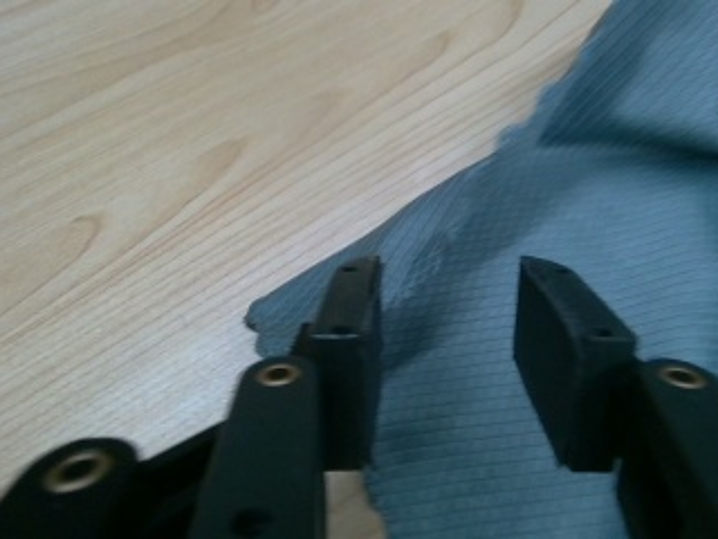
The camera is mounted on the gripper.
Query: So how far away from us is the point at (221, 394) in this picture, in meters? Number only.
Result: 0.130
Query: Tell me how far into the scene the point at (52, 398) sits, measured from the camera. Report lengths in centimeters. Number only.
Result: 13.4
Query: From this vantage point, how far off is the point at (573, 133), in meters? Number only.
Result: 0.150
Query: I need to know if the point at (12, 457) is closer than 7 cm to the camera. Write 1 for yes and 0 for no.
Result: 0
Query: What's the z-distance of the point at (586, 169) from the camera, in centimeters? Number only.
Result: 14.5
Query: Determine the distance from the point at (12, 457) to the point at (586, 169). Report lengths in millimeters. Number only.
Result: 176
